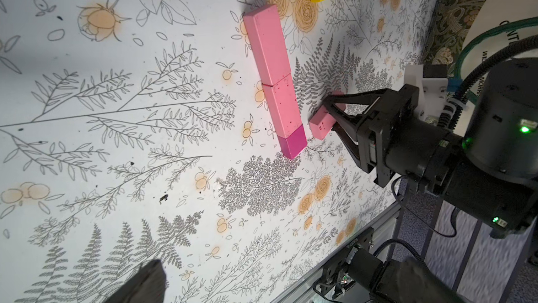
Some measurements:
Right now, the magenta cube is eighteen centimetres from the gripper tips.
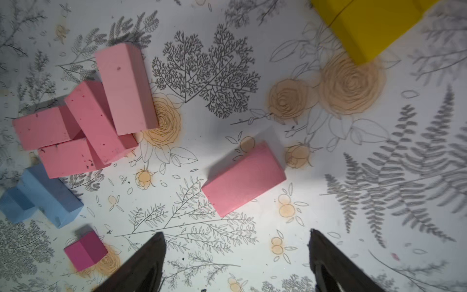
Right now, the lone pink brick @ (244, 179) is four centimetres from the gripper tips.
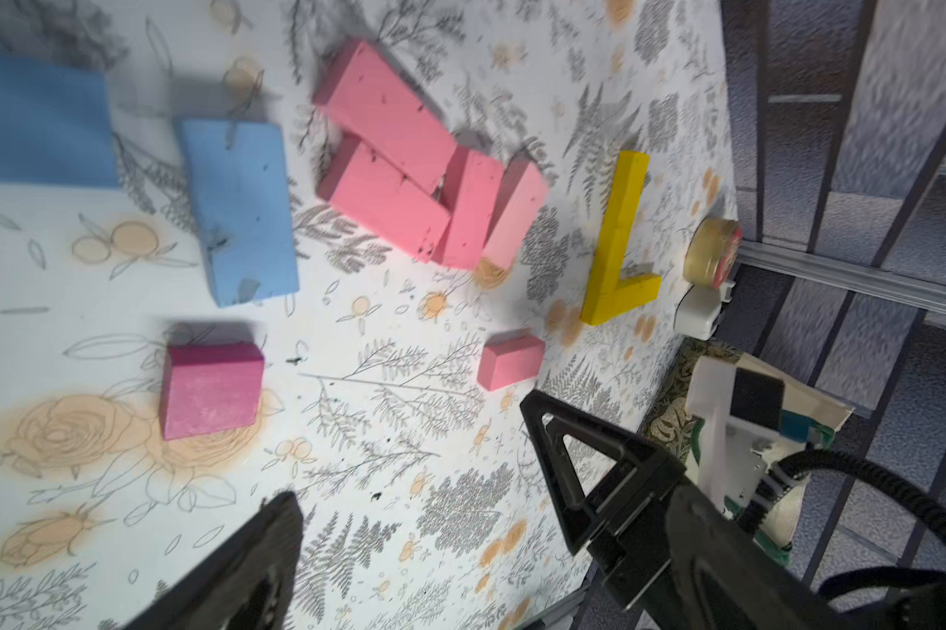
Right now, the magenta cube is eleven centimetres from the gripper tips.
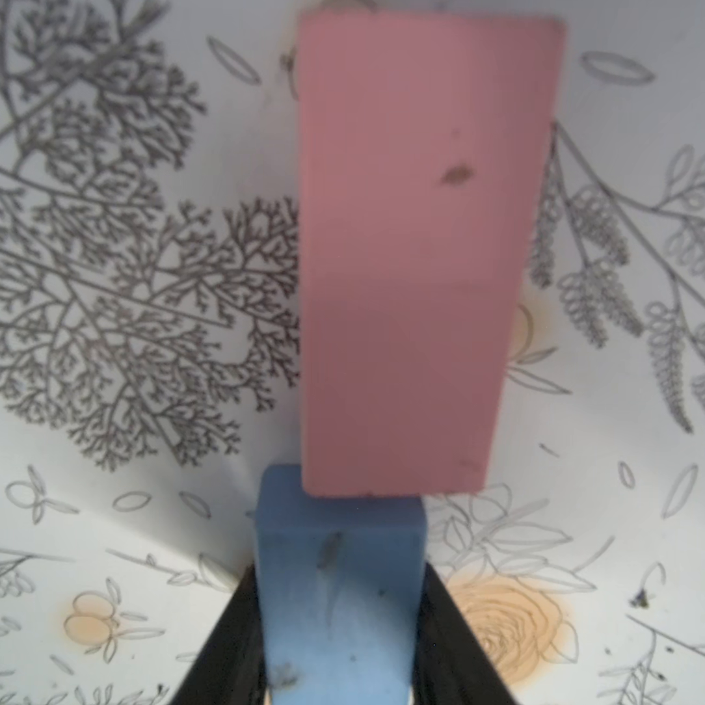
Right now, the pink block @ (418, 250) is seven centimetres from the gripper tips.
